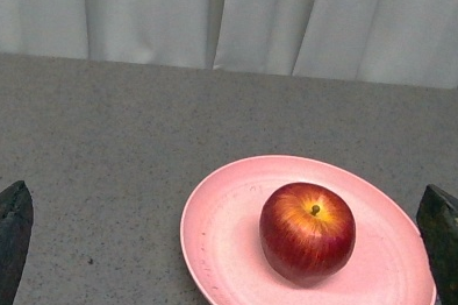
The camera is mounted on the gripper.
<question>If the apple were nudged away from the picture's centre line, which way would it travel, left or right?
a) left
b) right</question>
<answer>b</answer>
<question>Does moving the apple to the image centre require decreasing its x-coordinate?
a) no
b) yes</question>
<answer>b</answer>
